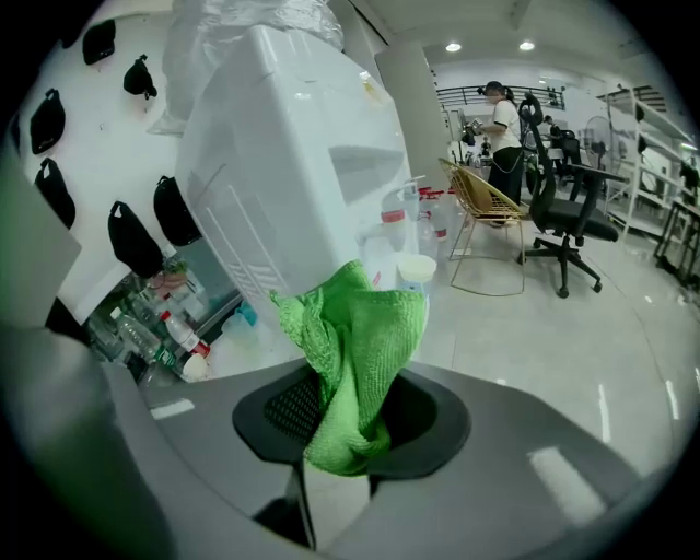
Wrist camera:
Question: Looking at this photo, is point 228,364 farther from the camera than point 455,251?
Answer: nope

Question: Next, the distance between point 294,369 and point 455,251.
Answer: 136.6 cm

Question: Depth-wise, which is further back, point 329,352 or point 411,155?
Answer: point 411,155

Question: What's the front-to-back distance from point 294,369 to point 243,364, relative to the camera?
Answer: 31.9 cm

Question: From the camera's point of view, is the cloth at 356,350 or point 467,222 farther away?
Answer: point 467,222

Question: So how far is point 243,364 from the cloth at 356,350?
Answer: 50.5 cm

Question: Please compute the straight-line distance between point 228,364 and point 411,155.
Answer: 177.1 cm

